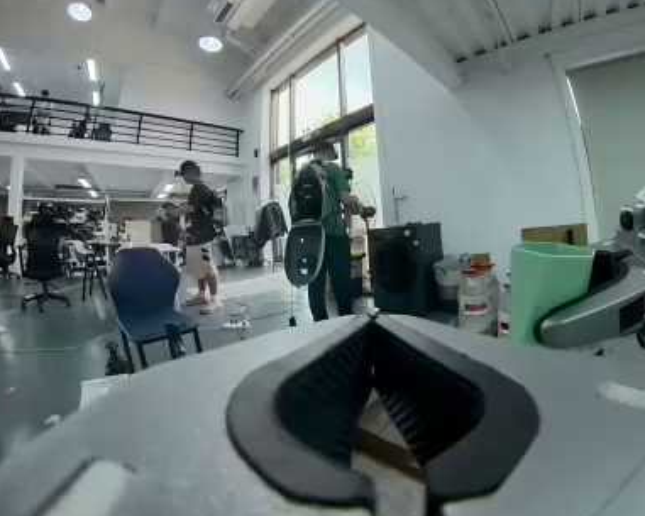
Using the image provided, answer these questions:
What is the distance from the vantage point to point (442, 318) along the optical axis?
2.188 m

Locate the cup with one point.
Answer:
[544, 283]

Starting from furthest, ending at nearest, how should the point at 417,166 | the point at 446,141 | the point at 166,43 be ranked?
the point at 166,43 → the point at 417,166 → the point at 446,141

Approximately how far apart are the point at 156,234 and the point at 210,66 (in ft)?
18.168

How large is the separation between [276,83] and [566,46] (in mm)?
5993

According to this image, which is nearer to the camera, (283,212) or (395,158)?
(395,158)

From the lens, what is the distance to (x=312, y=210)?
1.915 m

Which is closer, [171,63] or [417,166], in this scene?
[417,166]

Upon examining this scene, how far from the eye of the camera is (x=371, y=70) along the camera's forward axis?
3068 mm

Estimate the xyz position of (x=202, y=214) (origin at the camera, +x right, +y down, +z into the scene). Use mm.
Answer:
(-1364, -450, 2806)

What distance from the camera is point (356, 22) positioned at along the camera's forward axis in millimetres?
3341

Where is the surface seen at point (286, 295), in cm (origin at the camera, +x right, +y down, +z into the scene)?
(-47.5, 50.1, 353.0)

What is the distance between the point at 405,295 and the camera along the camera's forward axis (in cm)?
243.6

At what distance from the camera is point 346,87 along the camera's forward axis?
12.772ft

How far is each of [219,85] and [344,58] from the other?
13.080 ft

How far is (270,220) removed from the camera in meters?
5.243

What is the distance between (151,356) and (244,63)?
7371 mm

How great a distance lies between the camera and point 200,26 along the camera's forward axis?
4.302 meters
